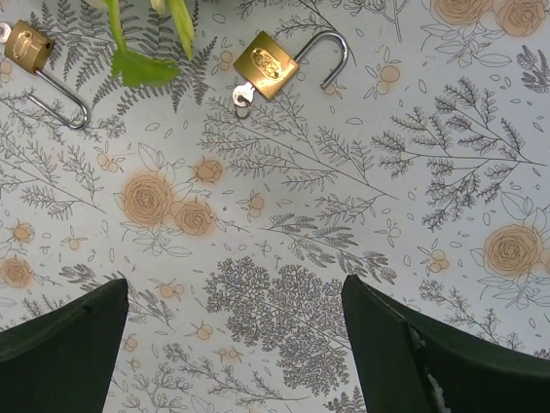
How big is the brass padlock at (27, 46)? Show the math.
Physical size: about 2.9 cm
Endpoints: (17, 63), (38, 31)
Size in pixels = sqrt((38 - 17)^2 + (63 - 31)^2) = 38 px
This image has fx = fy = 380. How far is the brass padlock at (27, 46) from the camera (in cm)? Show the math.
Distance = focal length * physical size / size in pixels = 380 * 2.9 / 38 = 29.0 cm
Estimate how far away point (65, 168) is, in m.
0.31
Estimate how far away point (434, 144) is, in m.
0.27
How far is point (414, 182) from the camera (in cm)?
27.8
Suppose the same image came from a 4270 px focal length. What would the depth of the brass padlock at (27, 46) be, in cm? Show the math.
Distance = focal length * physical size / size in pixels = 4270 * 2.9 / 38 = 325.9 cm
